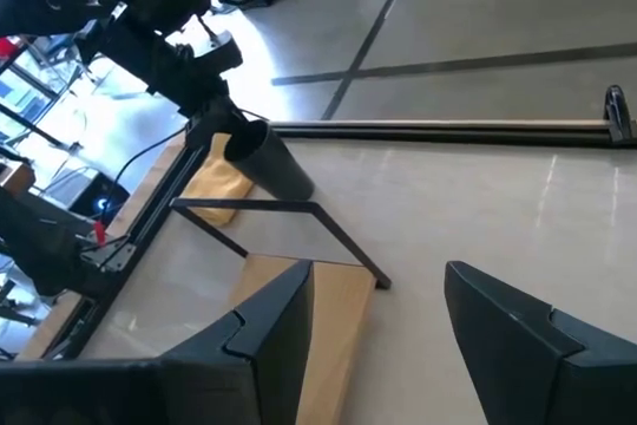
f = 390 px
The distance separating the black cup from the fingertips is 16.7 inches.
